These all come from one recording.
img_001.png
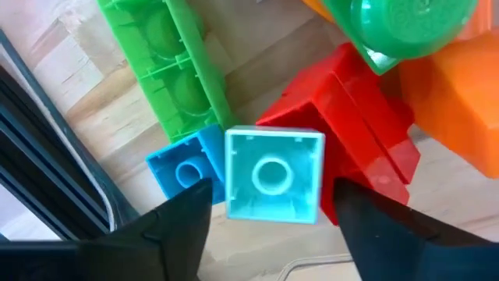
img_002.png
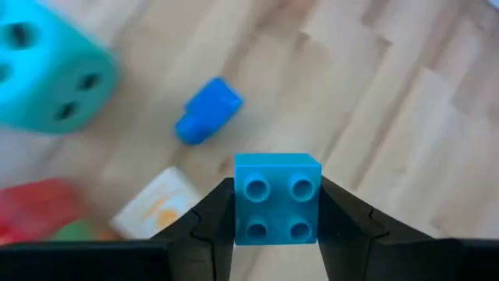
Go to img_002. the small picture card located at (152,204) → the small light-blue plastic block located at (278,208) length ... 15.9 cm
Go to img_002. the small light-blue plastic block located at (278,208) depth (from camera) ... 9.0 cm
